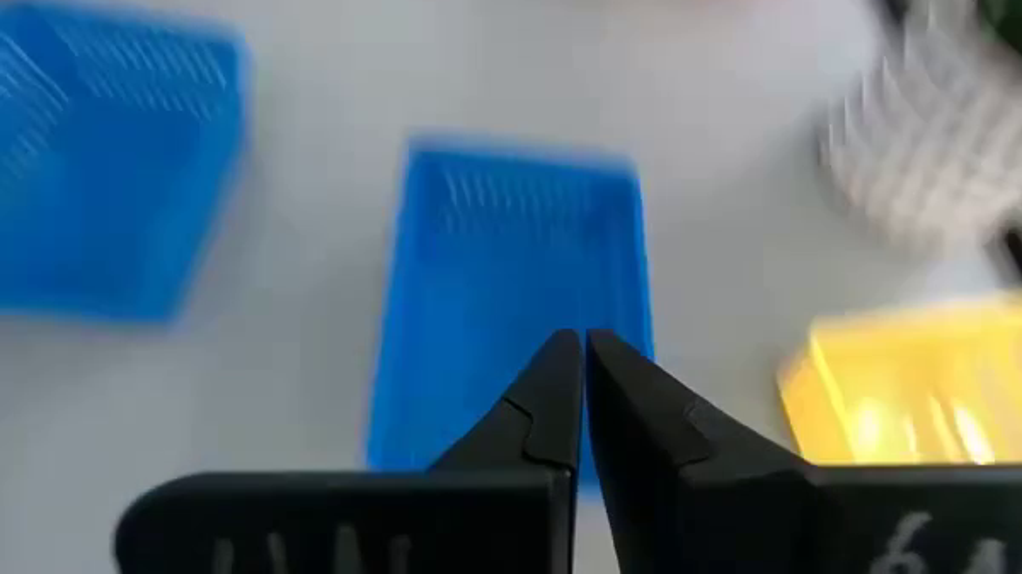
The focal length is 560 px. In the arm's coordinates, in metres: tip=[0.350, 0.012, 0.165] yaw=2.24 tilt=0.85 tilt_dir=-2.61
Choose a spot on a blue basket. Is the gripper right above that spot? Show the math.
Blue basket: pixel (120, 86)
Where the gripper would land: (511, 469)
Gap right in the picture ≈ -0.213 m
Gap up in the picture ≈ 0.182 m
Picture right, in the arm's axes = (cos(yaw), sin(yaw)) = (cos(2.24), sin(2.24)) = (-0.620, 0.784)
Picture up, in the arm's axes = (-sin(yaw), cos(yaw)) = (-0.784, -0.620)
Move = gap right × picture right + gap up × picture up = -0.213 × (-0.620, 0.784) + 0.182 × (-0.784, -0.620) = (-0.011, -0.280) m
Goal = tip + move = (0.350, 0.012) + (-0.011, -0.280) = (0.339, -0.268) m
Distance to move = √((-0.011)² + (-0.280)²) = 0.280 m
Lined up (within 0.02 m)? 0.280 ≥ 0.02, so no
